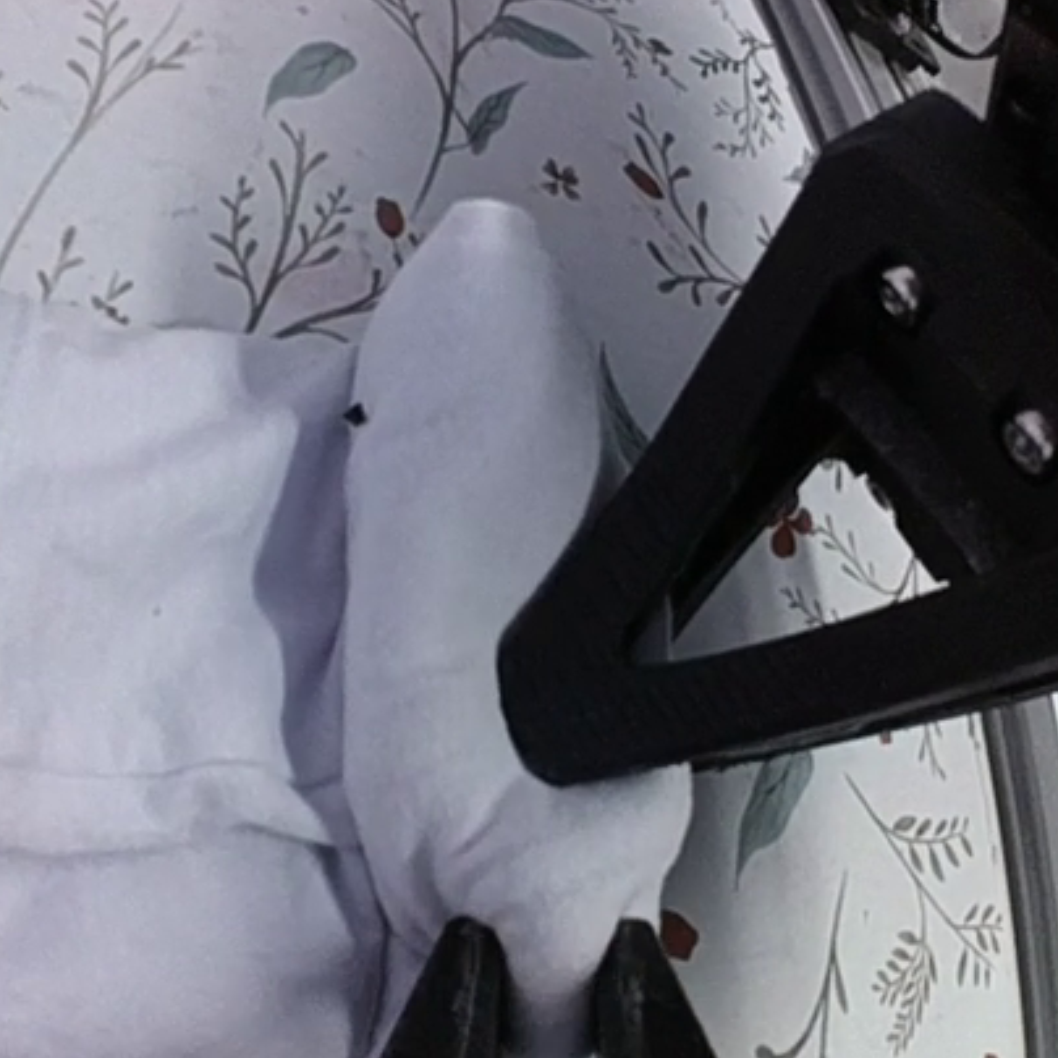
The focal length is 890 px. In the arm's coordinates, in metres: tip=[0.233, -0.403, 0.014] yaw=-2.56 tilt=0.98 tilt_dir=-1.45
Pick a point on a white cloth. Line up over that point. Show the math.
White cloth: pixel (480, 446)
Going straight down, the gripper lands at: (548, 957)
Offset right in the image ≈ -0.016 m
Offset up in the image ≈ 0.056 m
Image right, in the arm's axes = (cos(yaw), sin(yaw)) = (cos(-2.56), sin(-2.56)) = (-0.836, -0.549)
Image up, in the arm's axes = (-sin(yaw), cos(yaw)) = (0.549, -0.836)
Move = offset right · image right + offset up · image up = -0.016 · (-0.836, -0.549) + 0.056 · (0.549, -0.836) = (0.044, -0.038) m
New position = tip + move = (0.233, -0.403) + (0.044, -0.038) = (0.277, -0.441) m
Length of the move = √(0.044² + (-0.038)²) = 0.058 m
Already lined up (within 0.02 m)? 0.058 ≥ 0.02, so no
